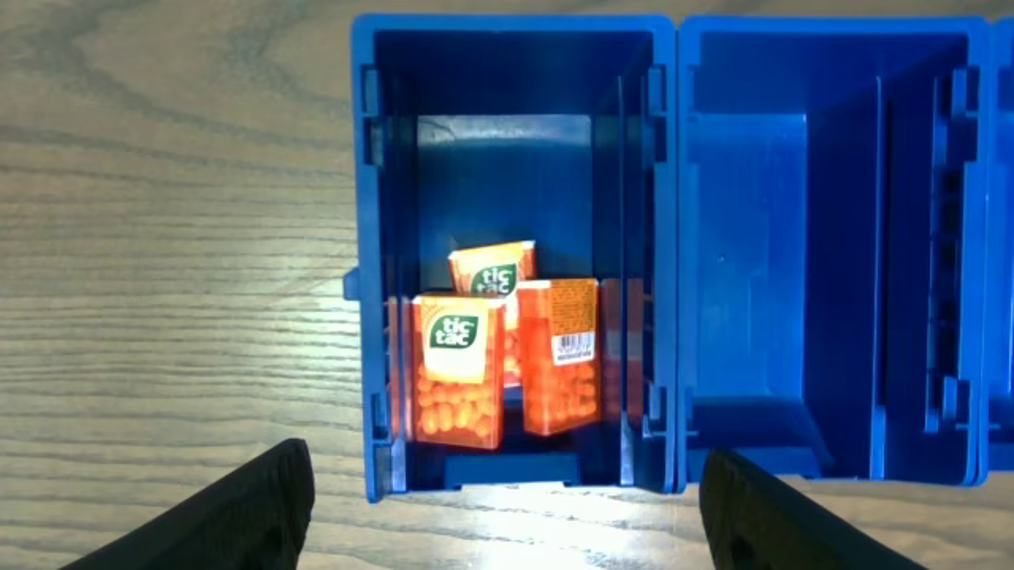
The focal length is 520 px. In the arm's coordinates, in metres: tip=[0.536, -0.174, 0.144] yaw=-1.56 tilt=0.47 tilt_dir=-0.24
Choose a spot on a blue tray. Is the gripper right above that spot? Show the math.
Blue tray: at (666, 238)
Going straight down, the gripper lands at: (479, 372)
Offset right in the picture: about 0.056 m
Offset up in the picture: about 0.050 m
Picture right, in the arm's axes = (cos(yaw), sin(yaw)) = (cos(-1.56), sin(-1.56)) = (0.011, -1.000)
Picture up, in the arm's axes = (-sin(yaw), cos(yaw)) = (1.000, 0.011)
Move = offset right * picture right + offset up * picture up = 0.056 * (0.011, -1.000) + 0.050 * (1.000, 0.011) = (0.051, -0.055) m
New position = tip + move = (0.536, -0.174) + (0.051, -0.055) = (0.587, -0.229) m
Distance to move = sqrt(0.051^2 + (-0.055)^2) = 0.075 m
Lined up (within 0.02 m)? 0.075 >= 0.02, so no
